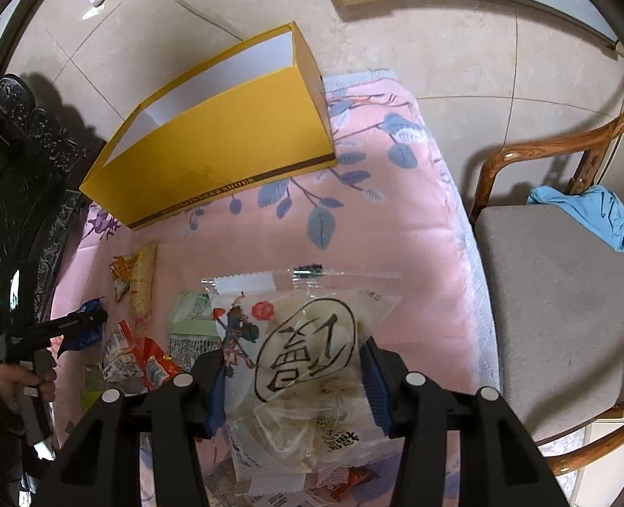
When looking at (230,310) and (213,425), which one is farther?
(230,310)

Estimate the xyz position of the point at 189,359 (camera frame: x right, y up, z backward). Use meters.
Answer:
(-0.099, -0.085, -0.182)

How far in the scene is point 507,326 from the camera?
13.12 inches

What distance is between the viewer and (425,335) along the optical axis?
159 mm

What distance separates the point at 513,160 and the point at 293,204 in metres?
0.428

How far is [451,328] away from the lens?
155 mm

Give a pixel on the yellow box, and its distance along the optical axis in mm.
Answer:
(227, 156), 240 mm

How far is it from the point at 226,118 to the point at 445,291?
8.90 inches

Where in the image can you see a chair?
(558, 308)

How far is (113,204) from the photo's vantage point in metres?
0.281

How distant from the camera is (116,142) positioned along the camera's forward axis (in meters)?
0.310

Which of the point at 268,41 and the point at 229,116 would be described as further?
the point at 268,41

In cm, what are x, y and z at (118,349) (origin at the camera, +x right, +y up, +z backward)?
(-20.8, -10.1, -21.0)

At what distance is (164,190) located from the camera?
271mm

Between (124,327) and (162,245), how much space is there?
0.378ft

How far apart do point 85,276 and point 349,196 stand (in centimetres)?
48.3

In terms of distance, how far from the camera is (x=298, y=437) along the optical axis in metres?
0.084

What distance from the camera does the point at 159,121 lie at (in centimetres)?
39.6

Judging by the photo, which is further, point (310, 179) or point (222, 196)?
point (222, 196)
